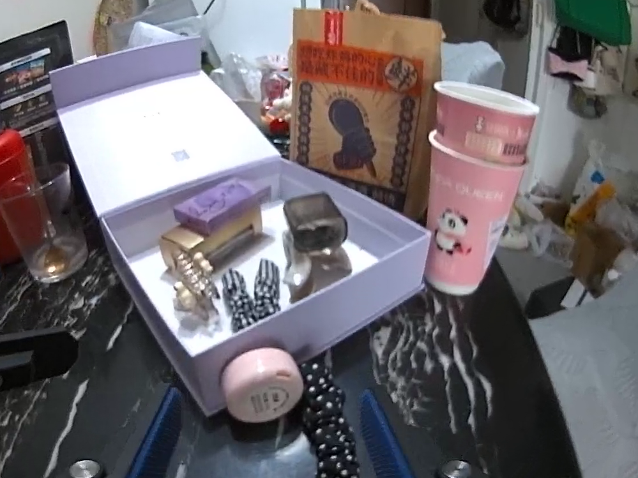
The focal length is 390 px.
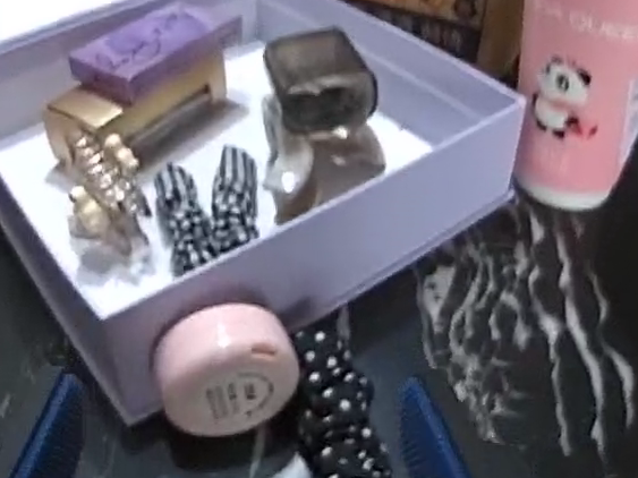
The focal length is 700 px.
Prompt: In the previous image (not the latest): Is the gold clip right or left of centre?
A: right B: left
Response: B

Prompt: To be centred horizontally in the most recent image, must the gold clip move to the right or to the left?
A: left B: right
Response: B

